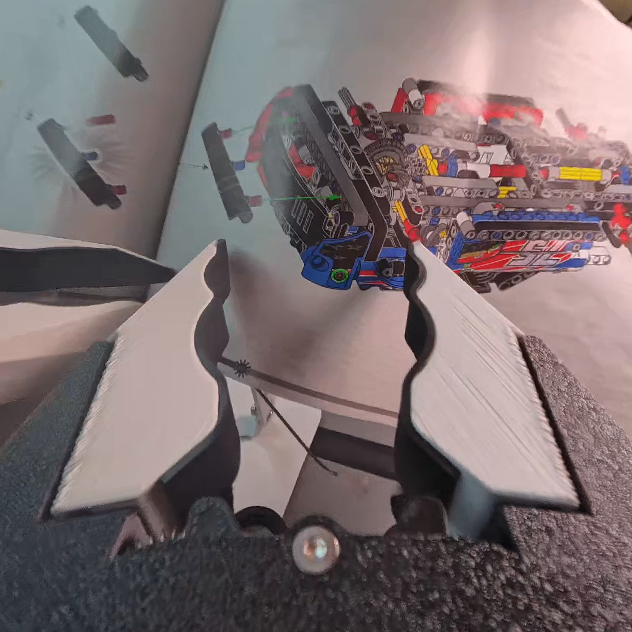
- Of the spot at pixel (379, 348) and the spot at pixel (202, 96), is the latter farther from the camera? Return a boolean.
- True
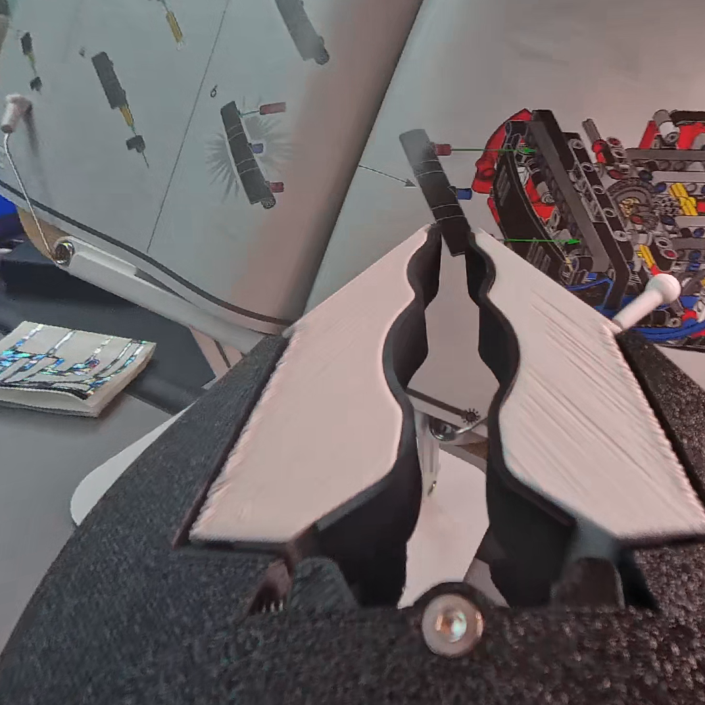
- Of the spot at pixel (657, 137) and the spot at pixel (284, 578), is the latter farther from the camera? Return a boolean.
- False
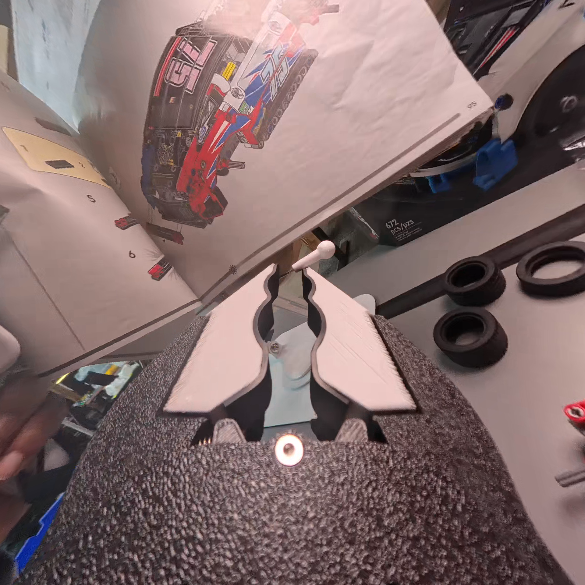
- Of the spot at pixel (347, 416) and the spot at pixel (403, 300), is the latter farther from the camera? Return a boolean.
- True
